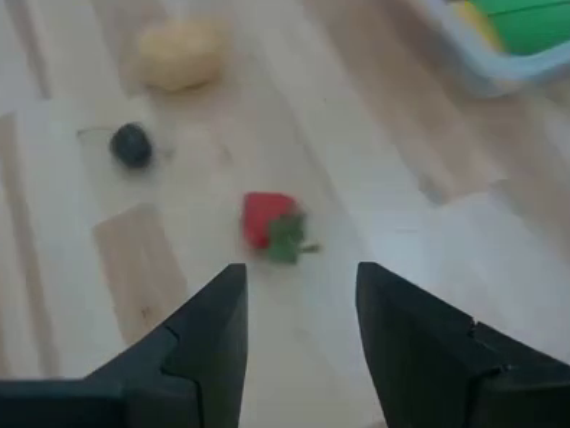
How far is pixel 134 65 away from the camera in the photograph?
1.002 ft

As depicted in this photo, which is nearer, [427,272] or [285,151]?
[427,272]

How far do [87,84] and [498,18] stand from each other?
25.2 centimetres

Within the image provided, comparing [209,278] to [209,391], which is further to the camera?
[209,278]

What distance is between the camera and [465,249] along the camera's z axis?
0.826ft

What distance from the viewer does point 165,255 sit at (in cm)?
25.5

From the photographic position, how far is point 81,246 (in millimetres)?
258

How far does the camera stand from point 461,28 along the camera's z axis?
0.241m

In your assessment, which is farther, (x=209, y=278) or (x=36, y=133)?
(x=36, y=133)

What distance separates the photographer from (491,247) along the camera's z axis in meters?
0.252

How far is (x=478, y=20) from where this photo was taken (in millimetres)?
255

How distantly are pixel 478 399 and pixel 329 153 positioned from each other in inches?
8.81

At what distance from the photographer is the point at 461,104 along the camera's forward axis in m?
0.286

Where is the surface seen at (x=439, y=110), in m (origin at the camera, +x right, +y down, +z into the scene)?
(0.092, -0.062, 0.284)

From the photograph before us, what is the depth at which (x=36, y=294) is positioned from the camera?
9.78 inches

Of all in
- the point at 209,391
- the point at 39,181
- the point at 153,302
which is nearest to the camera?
the point at 209,391

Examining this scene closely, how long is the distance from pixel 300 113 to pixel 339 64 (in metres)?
0.045

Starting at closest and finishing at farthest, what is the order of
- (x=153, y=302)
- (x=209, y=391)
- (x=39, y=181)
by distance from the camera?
(x=209, y=391) → (x=153, y=302) → (x=39, y=181)

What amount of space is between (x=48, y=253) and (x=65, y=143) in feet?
0.234

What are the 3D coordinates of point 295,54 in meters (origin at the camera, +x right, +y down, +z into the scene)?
(0.006, -0.104, 0.305)

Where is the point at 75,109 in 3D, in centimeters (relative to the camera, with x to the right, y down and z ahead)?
(-13.5, -6.8, 29.4)

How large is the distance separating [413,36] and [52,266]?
0.860ft

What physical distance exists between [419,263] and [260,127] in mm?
120
